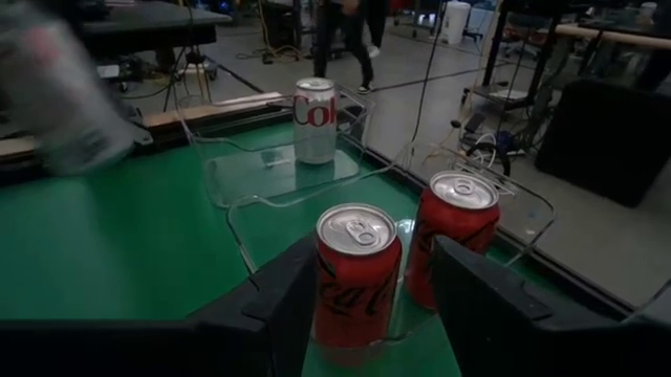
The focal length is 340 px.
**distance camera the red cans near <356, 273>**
8.5 in

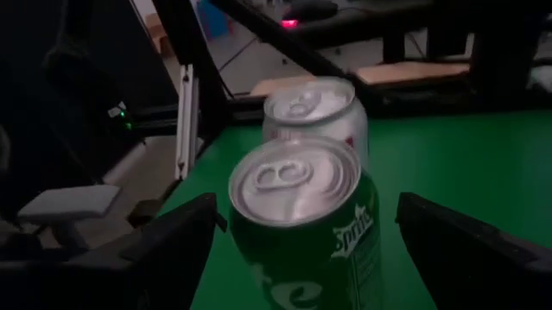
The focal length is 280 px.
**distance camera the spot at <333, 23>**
23.2 in

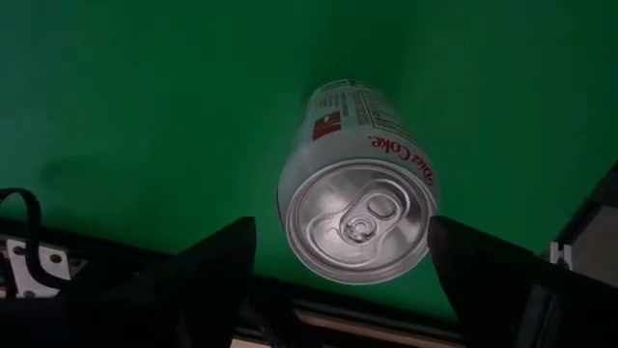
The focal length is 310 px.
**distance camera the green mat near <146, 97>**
9.2 in

